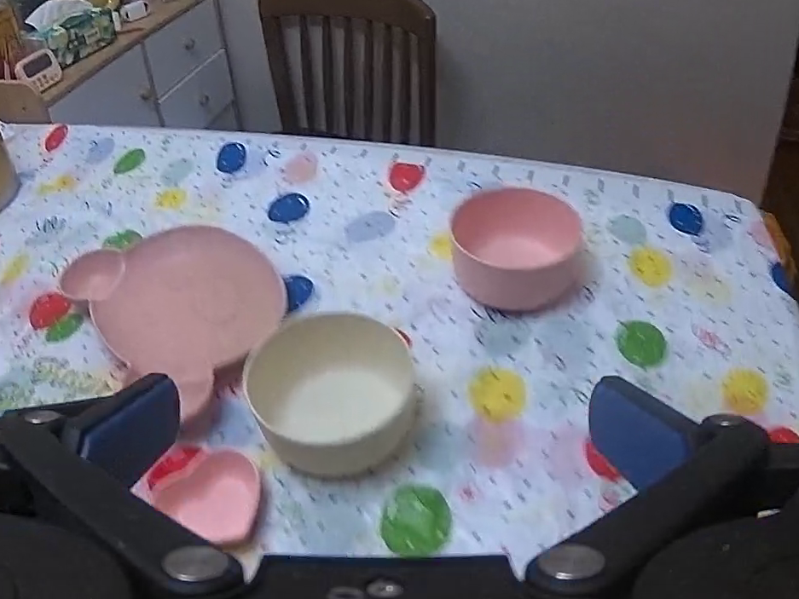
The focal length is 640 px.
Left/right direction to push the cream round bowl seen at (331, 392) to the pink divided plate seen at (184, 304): left.
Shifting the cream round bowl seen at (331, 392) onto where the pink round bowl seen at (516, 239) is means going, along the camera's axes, 154 millimetres right, 108 millimetres up and 110 millimetres forward.
